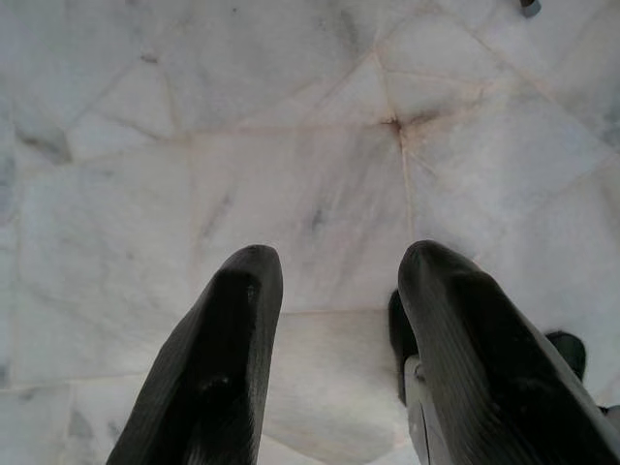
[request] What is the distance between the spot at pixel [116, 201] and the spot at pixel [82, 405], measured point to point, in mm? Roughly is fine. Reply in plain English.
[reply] The distance separating the spot at pixel [116, 201] and the spot at pixel [82, 405] is roughly 369 mm.
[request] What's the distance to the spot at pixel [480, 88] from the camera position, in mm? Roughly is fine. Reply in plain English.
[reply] The spot at pixel [480, 88] lies at roughly 694 mm from the camera.
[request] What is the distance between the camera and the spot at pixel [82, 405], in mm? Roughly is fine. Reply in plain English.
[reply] Along the camera's viewing axis, the spot at pixel [82, 405] is 696 mm out.
